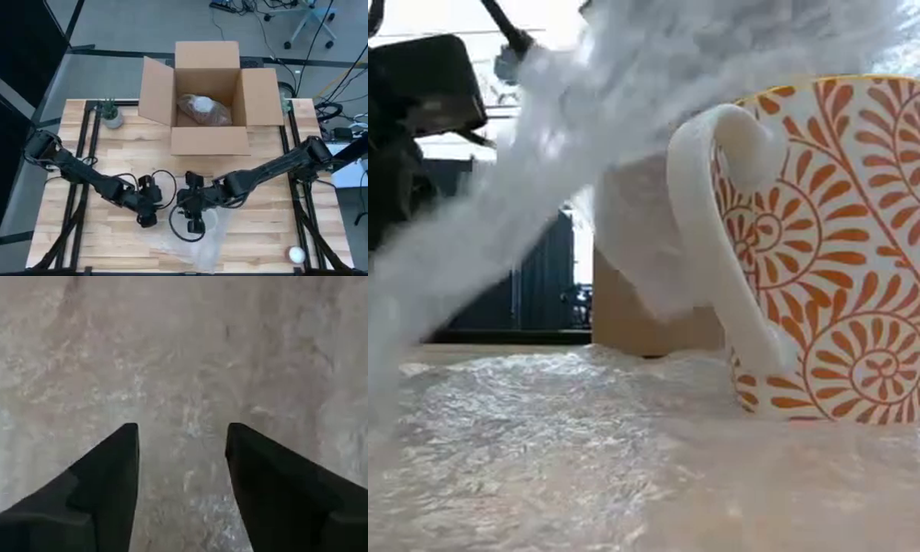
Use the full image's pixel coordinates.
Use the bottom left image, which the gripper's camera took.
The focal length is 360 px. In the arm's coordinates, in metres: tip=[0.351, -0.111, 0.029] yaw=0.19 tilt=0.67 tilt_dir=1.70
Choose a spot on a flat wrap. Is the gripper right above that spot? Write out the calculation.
Flat wrap: pixel (129, 320)
Going straight down, the gripper lands at: (179, 450)
Gap right in the picture ≈ -0.019 m
Gap up in the picture ≈ 0.053 m
Picture right, in the arm's axes = (cos(yaw), sin(yaw)) = (cos(0.19), sin(0.19)) = (0.982, 0.189)
Picture up, in the arm's axes = (-sin(yaw), cos(yaw)) = (-0.189, 0.982)
Move = gap right * picture right + gap up * picture up = -0.019 * (0.982, 0.189) + 0.053 * (-0.189, 0.982) = (-0.029, 0.048) m
Goal = tip + move = (0.351, -0.111) + (-0.029, 0.048) = (0.322, -0.063) m
Length of the move = sqrt((-0.029)^2 + 0.048^2) = 0.056 m
Lined up (within 0.02 m)? 0.056 >= 0.02, so no
